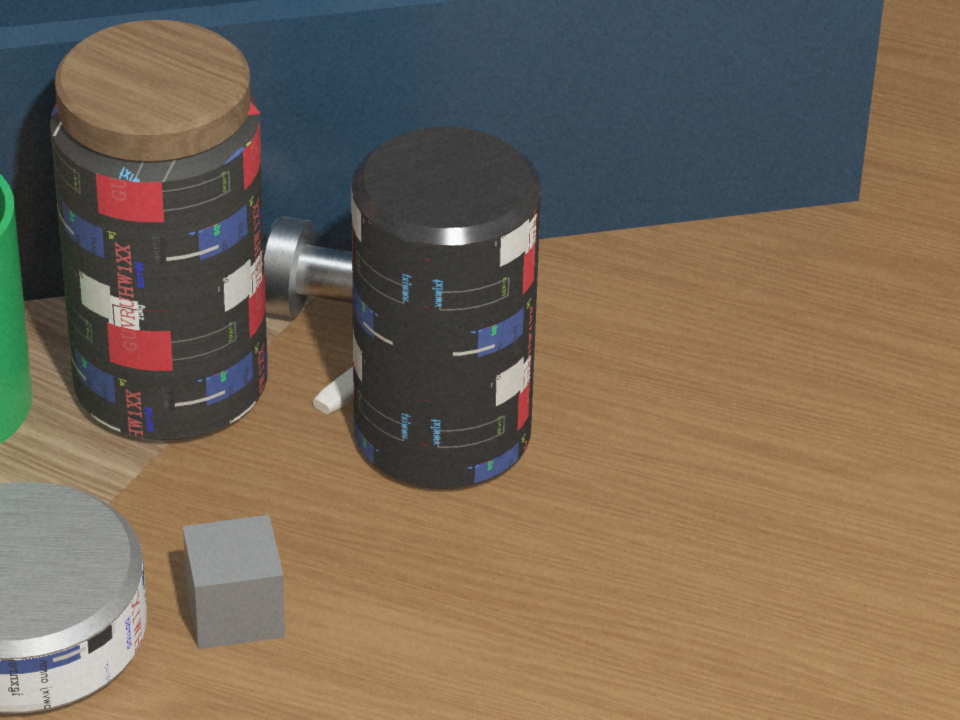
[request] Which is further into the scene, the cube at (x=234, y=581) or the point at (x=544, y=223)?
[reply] the point at (x=544, y=223)
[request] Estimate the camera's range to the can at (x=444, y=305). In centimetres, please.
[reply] around 108.4 cm
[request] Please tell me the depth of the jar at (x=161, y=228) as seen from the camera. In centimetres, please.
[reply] around 109.0 cm
